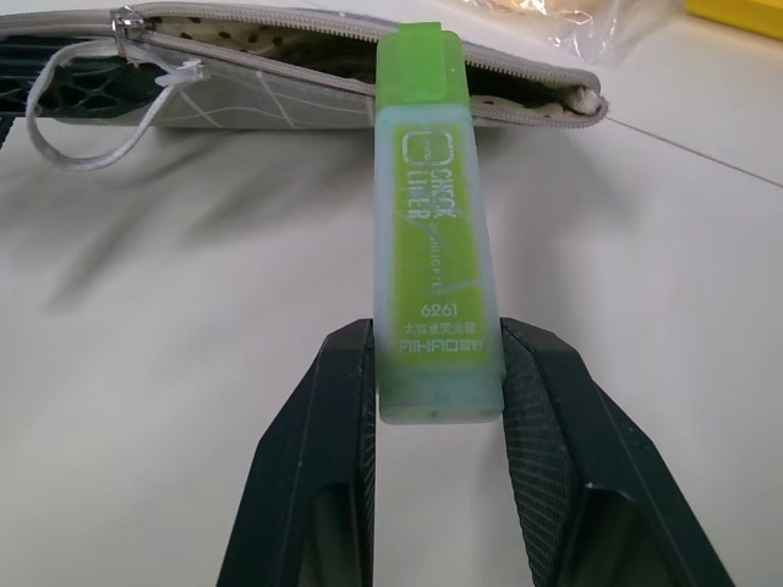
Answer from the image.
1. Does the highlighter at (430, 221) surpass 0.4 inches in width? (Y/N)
Y.
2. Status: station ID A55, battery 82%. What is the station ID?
The station ID is A55.
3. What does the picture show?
A dark two-jawed gripper holds a green highlighter above a white surface, with an open zippered pouch behind it.
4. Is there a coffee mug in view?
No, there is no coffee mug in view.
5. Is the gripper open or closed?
The gripper is partly open, with its jaws closed around an object.
